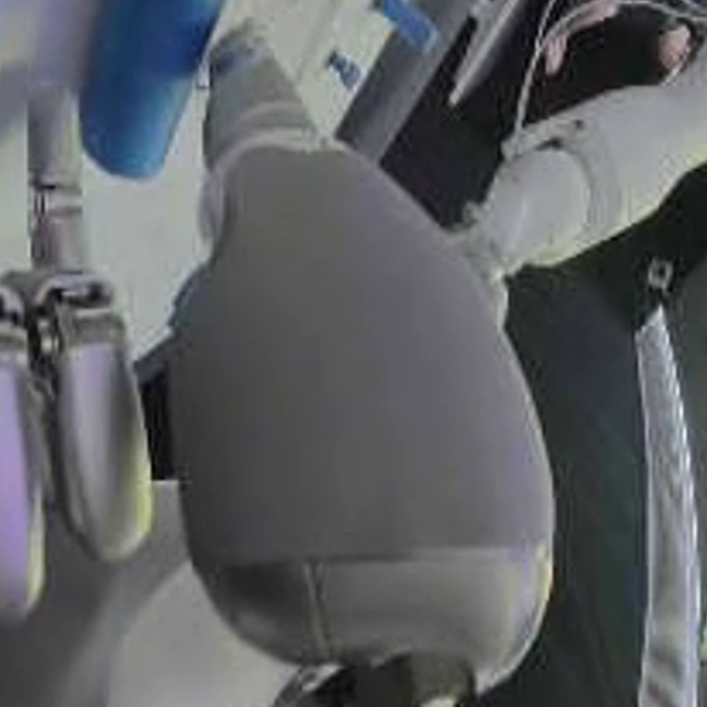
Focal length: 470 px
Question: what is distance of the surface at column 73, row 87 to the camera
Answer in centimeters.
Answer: 11.4 centimeters

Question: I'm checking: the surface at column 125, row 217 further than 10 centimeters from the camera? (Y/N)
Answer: Y

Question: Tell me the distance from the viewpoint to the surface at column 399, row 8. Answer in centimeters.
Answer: 26.4 centimeters

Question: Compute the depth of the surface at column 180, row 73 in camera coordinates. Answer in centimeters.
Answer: 10.9 centimeters

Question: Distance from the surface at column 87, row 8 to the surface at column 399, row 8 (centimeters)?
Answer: 21.8 centimeters

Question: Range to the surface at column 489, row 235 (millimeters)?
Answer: 470 millimeters

